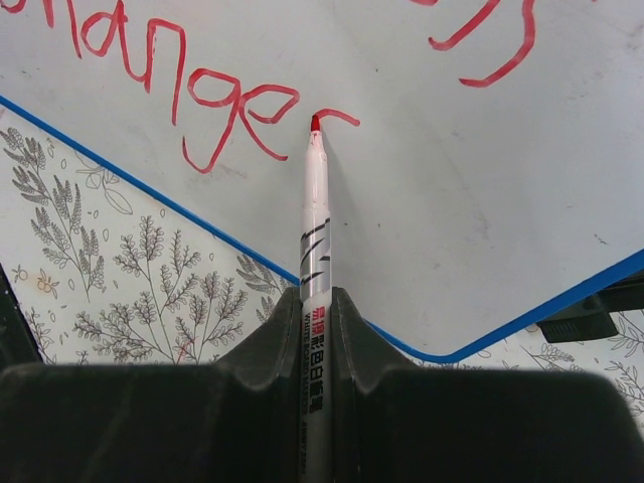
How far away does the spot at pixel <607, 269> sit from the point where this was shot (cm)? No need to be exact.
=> Close to 13 centimeters.
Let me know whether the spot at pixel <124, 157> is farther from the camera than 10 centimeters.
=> Yes.
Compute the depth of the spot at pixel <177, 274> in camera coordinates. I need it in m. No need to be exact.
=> Approximately 0.23 meters.
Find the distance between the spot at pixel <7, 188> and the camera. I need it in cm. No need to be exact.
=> 23 centimeters from the camera.
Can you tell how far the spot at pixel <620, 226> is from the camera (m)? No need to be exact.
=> I'd estimate 0.12 meters.
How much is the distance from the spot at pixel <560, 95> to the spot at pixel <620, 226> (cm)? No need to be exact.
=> roughly 5 centimeters
